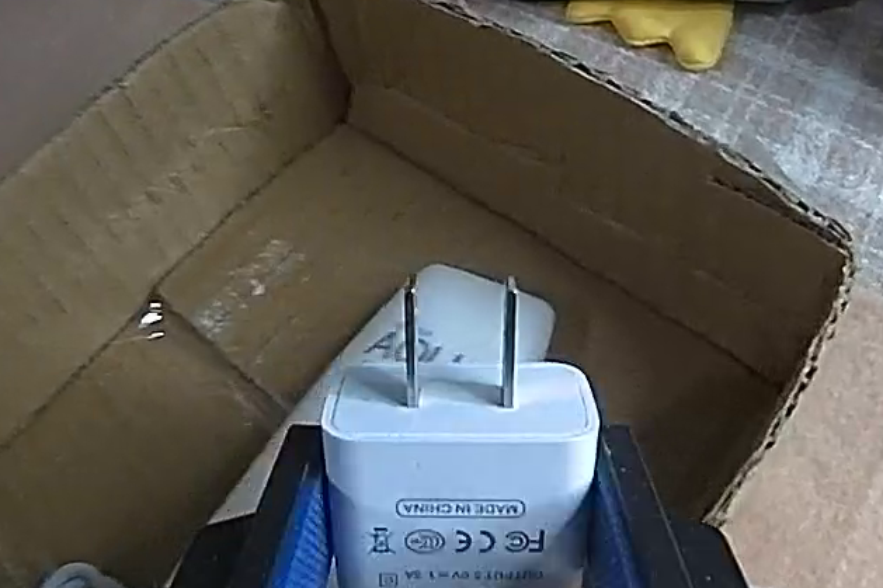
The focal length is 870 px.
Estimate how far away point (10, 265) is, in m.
0.201
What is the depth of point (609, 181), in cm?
20.1
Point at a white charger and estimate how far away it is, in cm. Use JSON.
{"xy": [455, 470], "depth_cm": 10.1}
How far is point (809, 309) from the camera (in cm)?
16.7
